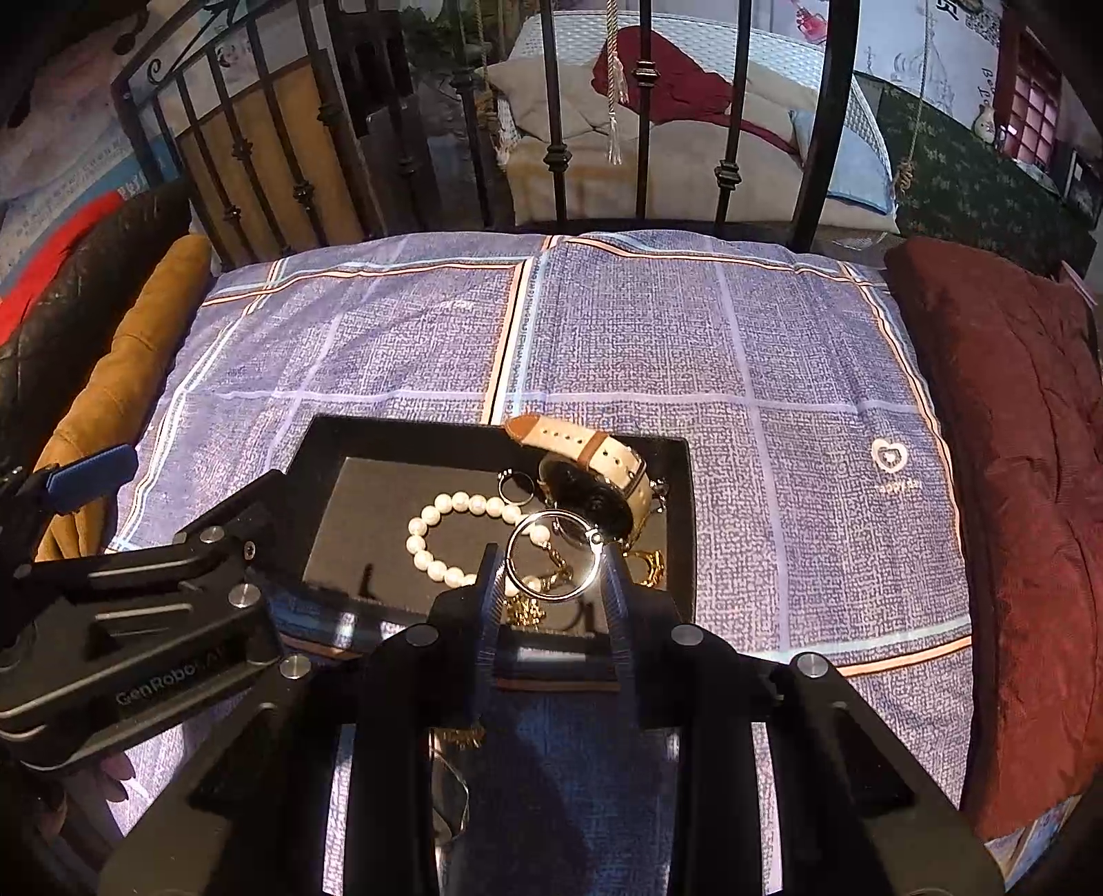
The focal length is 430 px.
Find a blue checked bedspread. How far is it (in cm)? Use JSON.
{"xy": [767, 355], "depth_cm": 26.6}
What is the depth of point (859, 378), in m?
0.241
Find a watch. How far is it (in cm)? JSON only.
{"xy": [591, 474], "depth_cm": 16.9}
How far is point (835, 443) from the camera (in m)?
0.223
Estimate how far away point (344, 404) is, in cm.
26.8
